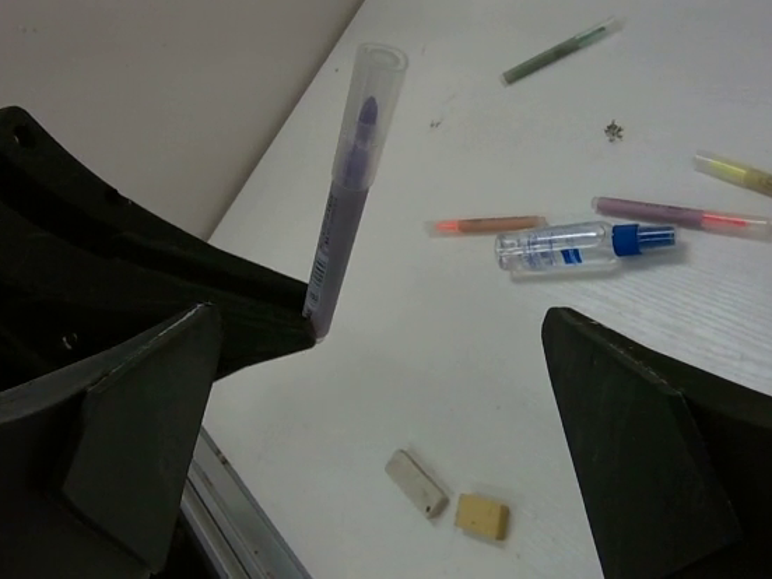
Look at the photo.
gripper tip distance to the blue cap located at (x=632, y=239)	29.0 cm
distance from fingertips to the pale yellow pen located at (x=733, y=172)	33.9 cm
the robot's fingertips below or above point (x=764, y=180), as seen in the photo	below
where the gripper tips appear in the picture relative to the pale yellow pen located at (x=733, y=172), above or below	below
